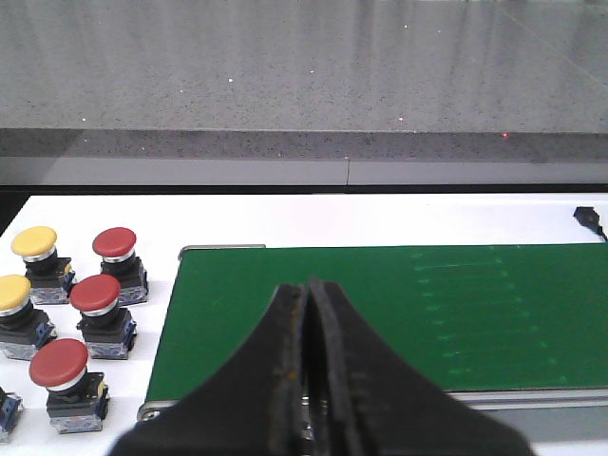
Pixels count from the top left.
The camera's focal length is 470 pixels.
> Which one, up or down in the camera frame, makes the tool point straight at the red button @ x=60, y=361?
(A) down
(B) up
(A) down
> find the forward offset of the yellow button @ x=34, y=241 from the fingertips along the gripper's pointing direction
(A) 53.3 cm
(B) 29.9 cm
(B) 29.9 cm
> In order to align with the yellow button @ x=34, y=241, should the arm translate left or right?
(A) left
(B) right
(A) left
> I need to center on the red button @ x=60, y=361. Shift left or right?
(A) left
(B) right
(A) left
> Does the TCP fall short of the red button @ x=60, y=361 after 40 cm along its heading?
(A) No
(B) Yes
(A) No
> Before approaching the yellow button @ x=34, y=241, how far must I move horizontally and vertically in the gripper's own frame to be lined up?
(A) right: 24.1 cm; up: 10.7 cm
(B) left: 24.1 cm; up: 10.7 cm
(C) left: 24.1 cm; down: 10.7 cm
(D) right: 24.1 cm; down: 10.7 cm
(C) left: 24.1 cm; down: 10.7 cm
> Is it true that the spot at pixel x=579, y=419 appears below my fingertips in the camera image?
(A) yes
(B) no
(A) yes
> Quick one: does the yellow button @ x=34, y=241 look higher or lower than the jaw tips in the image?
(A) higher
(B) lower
(A) higher
